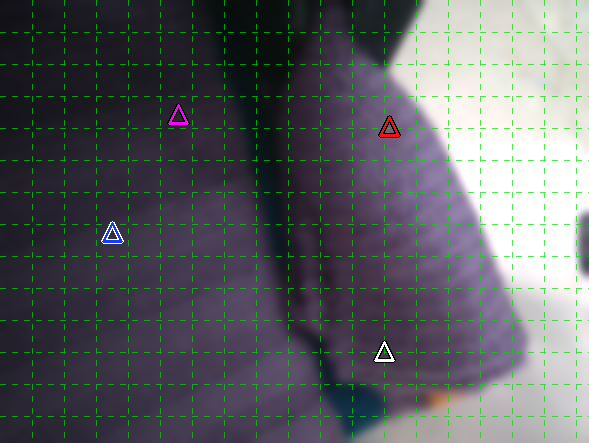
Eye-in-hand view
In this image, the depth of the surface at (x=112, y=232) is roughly eight centimetres.
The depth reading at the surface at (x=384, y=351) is nine centimetres.
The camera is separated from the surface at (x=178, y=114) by nine centimetres.
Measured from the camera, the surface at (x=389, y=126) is eight centimetres away.
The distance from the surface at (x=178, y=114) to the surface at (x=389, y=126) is three centimetres.
